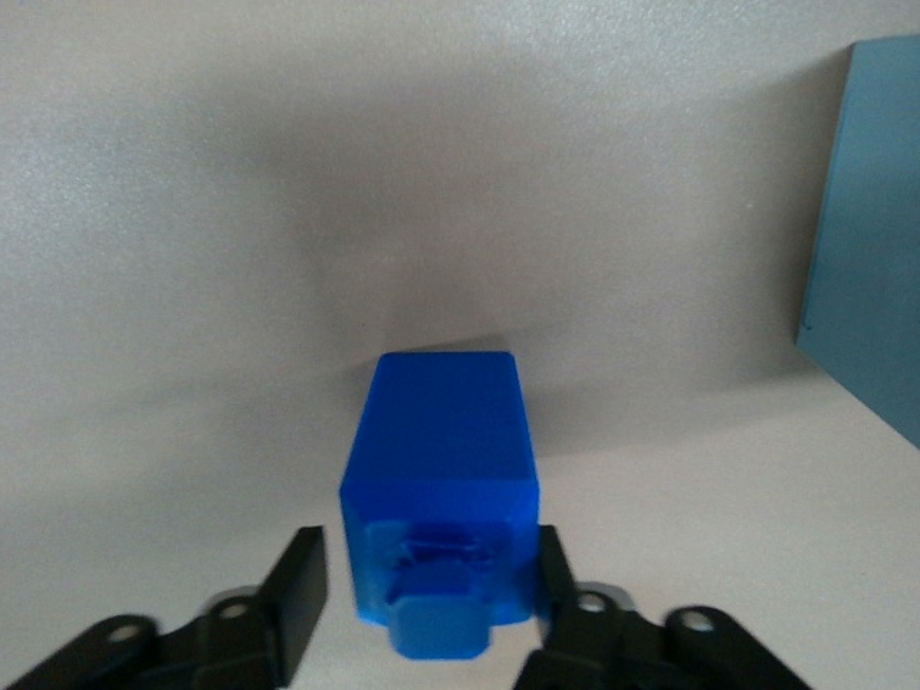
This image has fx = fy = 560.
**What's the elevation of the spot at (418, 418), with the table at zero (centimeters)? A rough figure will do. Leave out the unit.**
4

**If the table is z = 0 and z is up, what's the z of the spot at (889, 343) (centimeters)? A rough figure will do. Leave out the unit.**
4

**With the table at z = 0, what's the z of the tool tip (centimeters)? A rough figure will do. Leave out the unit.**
5

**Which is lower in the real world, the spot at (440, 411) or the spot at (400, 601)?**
spot at (440, 411)

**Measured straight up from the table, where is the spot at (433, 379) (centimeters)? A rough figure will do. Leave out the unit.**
2

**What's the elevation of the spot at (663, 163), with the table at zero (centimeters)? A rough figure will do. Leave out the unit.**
0

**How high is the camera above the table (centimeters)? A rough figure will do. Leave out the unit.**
17

